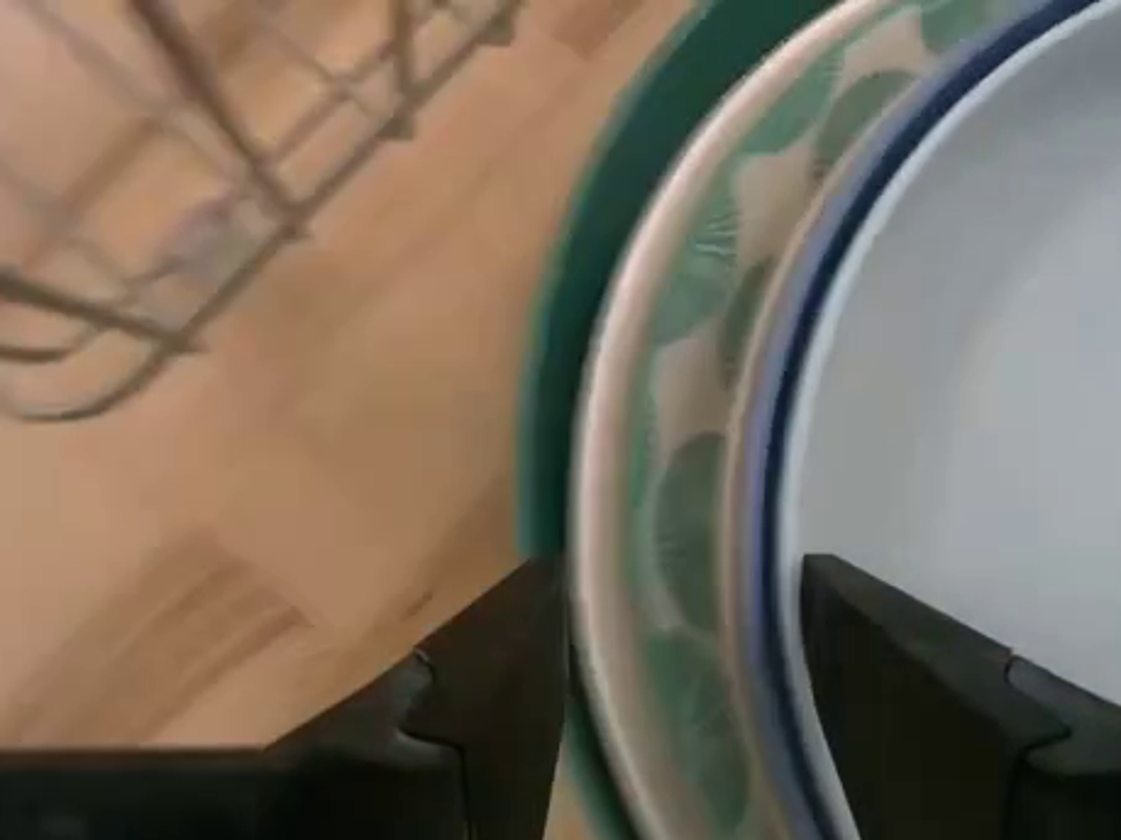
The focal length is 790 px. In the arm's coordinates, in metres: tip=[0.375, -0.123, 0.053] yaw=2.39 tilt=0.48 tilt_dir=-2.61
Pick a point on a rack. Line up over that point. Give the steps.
Rack: pixel (57, 325)
Going straight down, the gripper lands at: (667, 579)
Offset right in the image ≈ -0.114 m
Offset up in the image ≈ 0.047 m
Image right, in the arm's axes = (cos(yaw), sin(yaw)) = (cos(2.39), sin(2.39)) = (-0.731, 0.683)
Image up, in the arm's axes = (-sin(yaw), cos(yaw)) = (-0.683, -0.731)
Move = offset right × image right + offset up × image up = -0.114 × (-0.731, 0.683) + 0.047 × (-0.683, -0.731) = (0.051, -0.112) m
New position = tip + move = (0.375, -0.123) + (0.051, -0.112) = (0.426, -0.235) m
Length of the move = √(0.051² + (-0.112)²) = 0.123 m
Lined up to begin with (within 0.02 m)? 0.123 ≥ 0.02, so no
